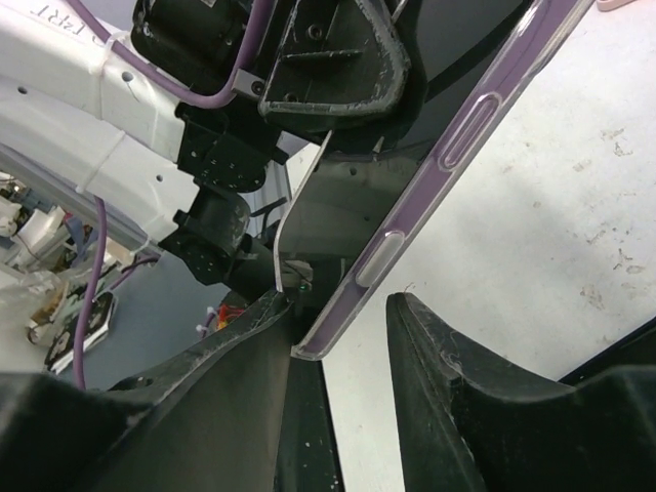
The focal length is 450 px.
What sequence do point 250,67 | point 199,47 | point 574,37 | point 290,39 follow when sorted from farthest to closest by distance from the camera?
point 574,37, point 199,47, point 250,67, point 290,39

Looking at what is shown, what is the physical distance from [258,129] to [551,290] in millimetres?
241

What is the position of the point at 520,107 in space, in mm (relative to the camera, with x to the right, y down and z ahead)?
(201, -145, 454)

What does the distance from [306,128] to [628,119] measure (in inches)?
12.82

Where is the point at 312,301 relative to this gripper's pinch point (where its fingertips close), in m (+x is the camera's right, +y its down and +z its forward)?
(-0.008, -0.001, -0.016)

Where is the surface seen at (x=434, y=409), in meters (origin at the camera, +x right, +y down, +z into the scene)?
(0.018, 0.028, 0.075)

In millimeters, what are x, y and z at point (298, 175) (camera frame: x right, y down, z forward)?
(-43, -104, 661)

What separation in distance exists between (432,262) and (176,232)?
24.0 cm

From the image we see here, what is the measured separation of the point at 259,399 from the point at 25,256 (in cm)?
151.9

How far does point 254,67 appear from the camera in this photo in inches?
7.83

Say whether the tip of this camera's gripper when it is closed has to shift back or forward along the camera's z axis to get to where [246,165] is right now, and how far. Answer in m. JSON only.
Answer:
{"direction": "forward", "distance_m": 0.168}

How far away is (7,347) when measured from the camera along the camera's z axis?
245.7 cm

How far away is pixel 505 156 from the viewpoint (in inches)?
16.81

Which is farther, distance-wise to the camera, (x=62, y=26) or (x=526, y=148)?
(x=526, y=148)

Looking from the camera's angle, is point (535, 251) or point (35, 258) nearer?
point (535, 251)

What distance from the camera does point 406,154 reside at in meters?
0.118

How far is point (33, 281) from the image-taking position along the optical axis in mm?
2619

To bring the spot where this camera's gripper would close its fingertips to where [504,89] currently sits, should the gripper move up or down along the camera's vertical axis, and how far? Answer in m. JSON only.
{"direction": "up", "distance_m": 0.052}

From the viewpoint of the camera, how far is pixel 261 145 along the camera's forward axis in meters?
0.306

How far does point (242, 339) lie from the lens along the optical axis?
3.83 inches

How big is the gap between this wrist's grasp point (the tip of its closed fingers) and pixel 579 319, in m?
0.227

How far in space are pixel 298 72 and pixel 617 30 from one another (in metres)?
0.418

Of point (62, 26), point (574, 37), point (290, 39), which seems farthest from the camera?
point (574, 37)

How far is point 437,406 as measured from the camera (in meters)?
0.073

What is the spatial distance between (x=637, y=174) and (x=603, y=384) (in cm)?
37.5

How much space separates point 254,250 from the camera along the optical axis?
495 mm

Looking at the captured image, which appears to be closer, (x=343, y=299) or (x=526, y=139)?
(x=343, y=299)
